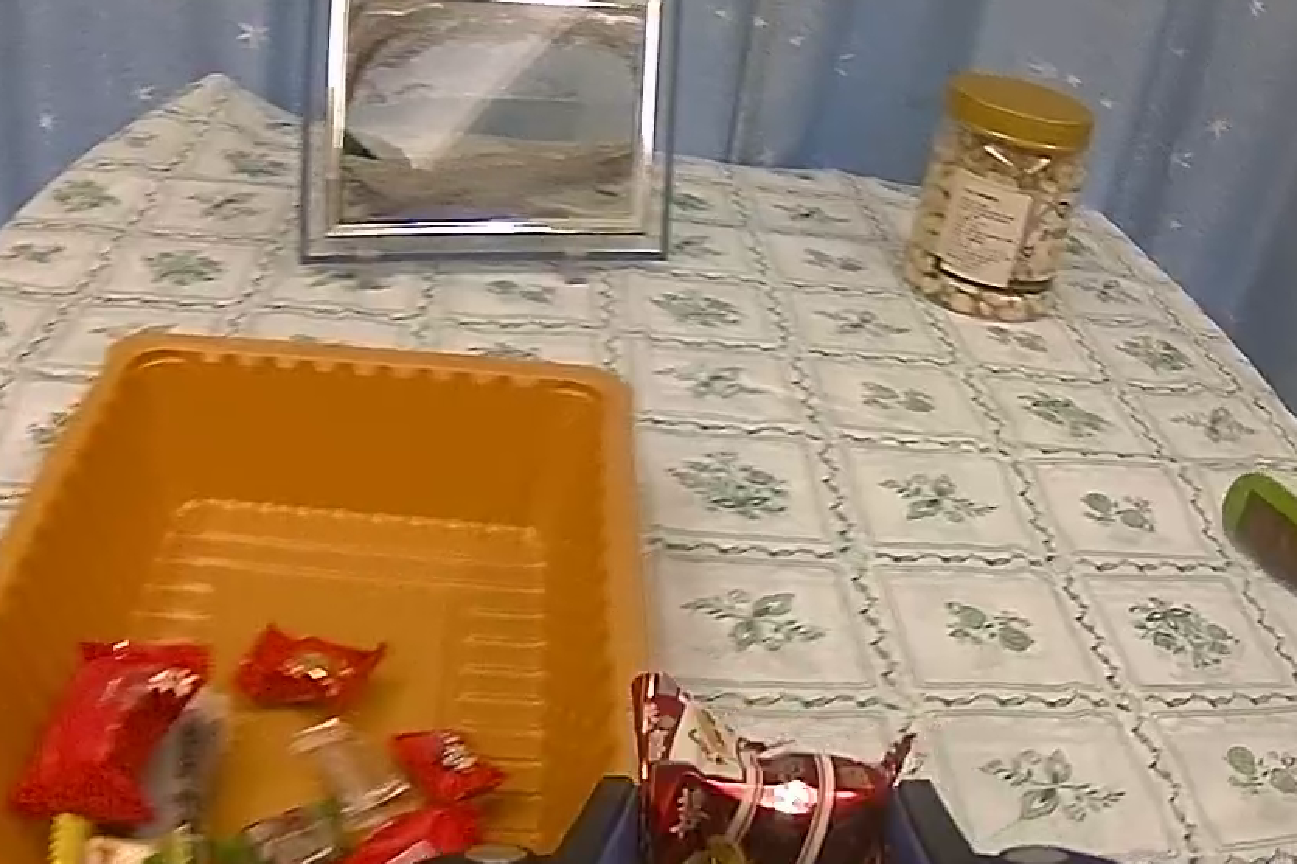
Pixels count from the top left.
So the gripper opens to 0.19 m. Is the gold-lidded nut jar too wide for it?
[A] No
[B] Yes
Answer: A
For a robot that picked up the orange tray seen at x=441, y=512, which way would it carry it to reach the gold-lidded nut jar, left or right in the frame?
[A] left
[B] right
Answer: B
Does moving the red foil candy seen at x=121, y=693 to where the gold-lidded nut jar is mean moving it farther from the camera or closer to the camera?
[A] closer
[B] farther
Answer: B
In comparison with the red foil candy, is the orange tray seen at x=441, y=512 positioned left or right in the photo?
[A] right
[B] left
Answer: A
